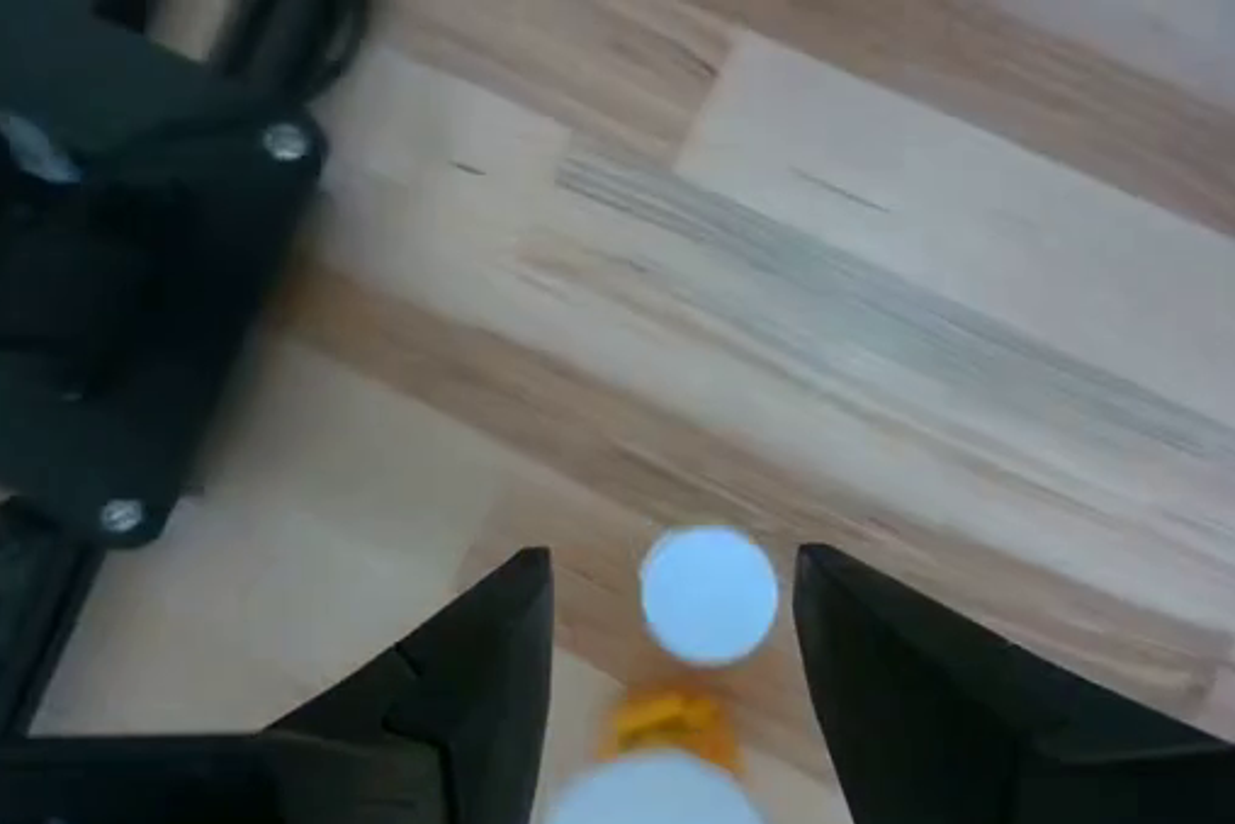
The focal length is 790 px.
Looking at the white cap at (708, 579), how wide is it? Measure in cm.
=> Approx. 2.6 cm.
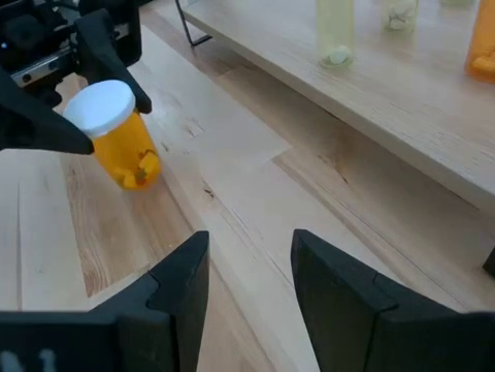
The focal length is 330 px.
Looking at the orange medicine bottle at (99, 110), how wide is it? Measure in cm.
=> Approx. 3.9 cm.
